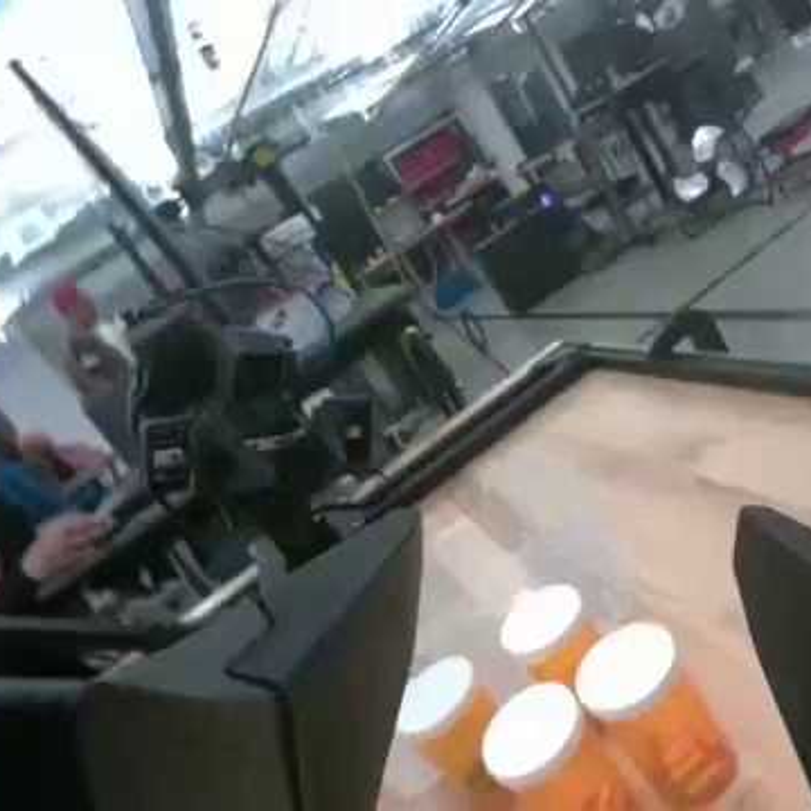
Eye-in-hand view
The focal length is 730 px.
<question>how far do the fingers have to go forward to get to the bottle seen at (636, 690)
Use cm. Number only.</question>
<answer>13.1</answer>
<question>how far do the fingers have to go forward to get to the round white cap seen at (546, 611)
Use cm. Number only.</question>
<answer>20.3</answer>
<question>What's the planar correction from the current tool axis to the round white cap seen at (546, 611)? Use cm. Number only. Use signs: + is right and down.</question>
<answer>(+0.6, +16.2)</answer>
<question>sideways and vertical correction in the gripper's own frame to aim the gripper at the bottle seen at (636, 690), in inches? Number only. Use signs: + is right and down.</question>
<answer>(+1.5, +5.8)</answer>
